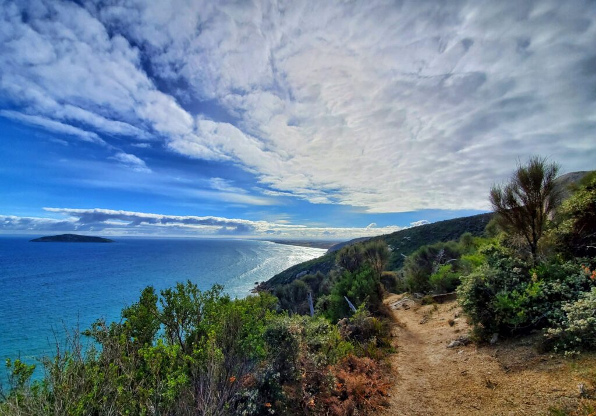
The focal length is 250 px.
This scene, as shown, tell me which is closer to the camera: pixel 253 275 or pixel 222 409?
pixel 222 409

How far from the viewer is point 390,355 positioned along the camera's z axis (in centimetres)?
808

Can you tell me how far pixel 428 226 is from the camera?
50.2 meters

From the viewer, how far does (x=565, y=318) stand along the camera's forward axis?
17.6ft

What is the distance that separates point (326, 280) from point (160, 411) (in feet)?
87.4

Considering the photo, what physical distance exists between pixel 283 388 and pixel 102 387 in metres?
3.12

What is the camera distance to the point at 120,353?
4.51m

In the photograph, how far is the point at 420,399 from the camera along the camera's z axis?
5535 millimetres

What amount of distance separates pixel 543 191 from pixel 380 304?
8.24m

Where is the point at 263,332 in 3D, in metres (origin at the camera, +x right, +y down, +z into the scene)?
(-0.75, 2.72, 5.45)

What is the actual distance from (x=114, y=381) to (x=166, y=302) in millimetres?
2182

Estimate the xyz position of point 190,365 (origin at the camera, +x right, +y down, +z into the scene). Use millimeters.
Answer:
(-2234, 3246, 5145)

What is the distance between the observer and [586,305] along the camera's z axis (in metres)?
4.76

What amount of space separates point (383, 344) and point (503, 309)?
12.7ft

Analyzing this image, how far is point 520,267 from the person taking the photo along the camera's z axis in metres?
7.45

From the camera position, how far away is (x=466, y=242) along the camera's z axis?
22.6 metres

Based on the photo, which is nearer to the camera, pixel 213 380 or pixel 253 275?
pixel 213 380

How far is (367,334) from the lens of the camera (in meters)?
9.30

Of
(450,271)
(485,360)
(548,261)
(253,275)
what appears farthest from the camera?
(253,275)

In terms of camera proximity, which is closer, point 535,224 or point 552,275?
point 552,275

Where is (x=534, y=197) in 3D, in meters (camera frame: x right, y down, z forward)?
(8.04, -0.35, 8.47)

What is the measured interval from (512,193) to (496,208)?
28.6 inches

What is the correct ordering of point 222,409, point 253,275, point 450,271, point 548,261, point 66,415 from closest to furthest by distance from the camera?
point 66,415 → point 222,409 → point 548,261 → point 450,271 → point 253,275
